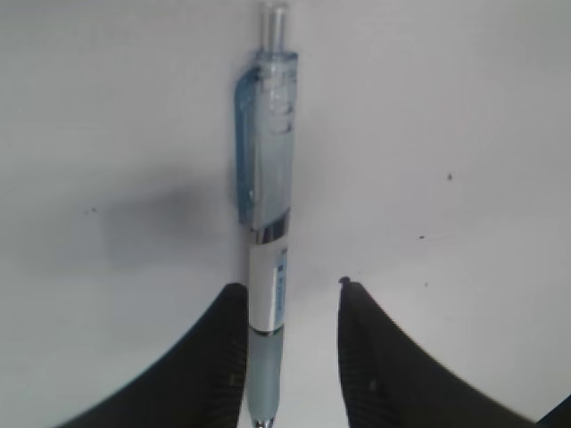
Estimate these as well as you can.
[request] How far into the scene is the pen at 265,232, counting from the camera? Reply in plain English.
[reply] Around 12.4 cm.
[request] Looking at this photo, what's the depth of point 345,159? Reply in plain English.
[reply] Roughly 12.8 cm from the viewpoint.
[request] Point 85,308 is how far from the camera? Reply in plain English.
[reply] 13.6 cm or so.
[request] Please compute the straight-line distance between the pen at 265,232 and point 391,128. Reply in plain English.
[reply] It comes to 4.7 cm.
